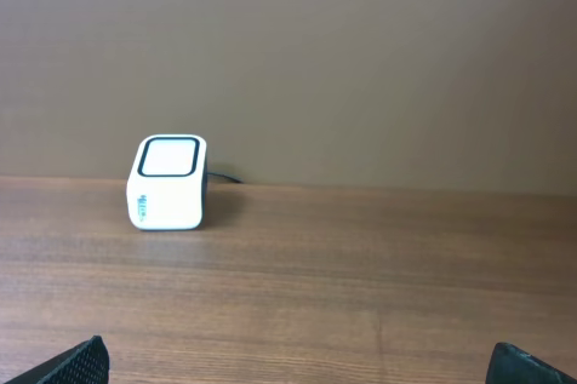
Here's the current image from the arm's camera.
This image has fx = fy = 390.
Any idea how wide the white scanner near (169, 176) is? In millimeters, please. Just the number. 94
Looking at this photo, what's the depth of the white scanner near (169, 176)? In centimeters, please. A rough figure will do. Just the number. 49
